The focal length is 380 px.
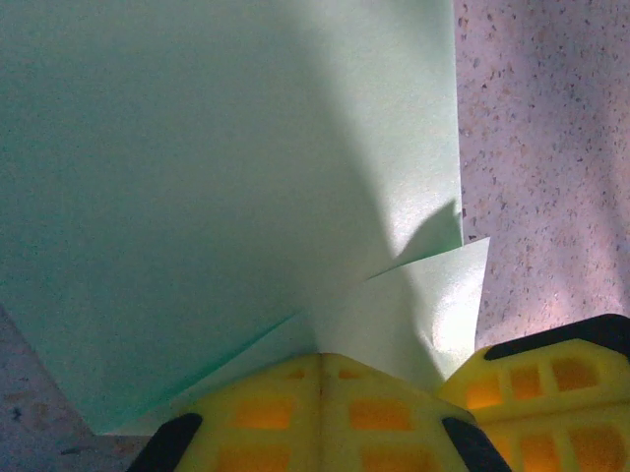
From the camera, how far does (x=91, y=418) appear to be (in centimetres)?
6.6

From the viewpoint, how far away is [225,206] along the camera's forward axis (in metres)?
0.075

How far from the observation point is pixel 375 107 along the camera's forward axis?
0.094m

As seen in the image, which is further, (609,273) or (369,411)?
(609,273)

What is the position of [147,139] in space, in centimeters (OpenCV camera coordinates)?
(-2.9, -1.7, 6.6)

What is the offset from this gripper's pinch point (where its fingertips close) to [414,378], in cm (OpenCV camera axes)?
(3.0, 1.0, 2.5)

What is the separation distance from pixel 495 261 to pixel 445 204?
40 millimetres

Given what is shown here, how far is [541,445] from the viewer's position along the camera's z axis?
88 millimetres

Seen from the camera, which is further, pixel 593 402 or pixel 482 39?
pixel 482 39

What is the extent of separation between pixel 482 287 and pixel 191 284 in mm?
105

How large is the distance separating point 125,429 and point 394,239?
2.94 inches

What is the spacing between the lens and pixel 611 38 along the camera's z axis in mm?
173

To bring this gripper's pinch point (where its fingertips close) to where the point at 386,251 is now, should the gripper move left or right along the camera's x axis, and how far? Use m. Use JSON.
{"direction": "right", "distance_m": 0.018}

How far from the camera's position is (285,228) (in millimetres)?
84

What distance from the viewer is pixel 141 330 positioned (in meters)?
0.069

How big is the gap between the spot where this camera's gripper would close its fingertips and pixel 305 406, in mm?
26

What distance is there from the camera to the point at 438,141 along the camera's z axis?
0.110 meters

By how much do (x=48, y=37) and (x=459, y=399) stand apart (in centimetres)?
12.5

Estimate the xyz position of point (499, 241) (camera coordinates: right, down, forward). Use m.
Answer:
(0.067, 0.002, 0.139)

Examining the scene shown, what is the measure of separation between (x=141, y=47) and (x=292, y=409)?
0.067 metres

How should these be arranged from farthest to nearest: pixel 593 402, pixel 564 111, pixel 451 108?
1. pixel 564 111
2. pixel 451 108
3. pixel 593 402

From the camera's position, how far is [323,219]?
0.294 ft

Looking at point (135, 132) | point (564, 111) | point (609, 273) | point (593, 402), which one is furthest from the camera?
point (609, 273)

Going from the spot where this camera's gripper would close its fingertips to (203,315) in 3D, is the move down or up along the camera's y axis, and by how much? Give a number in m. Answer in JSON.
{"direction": "up", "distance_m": 0.019}

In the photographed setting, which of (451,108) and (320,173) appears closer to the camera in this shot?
(320,173)

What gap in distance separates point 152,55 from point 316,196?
1.66 inches

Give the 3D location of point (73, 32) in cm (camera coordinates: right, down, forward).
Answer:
(-3.7, -3.1, 5.8)
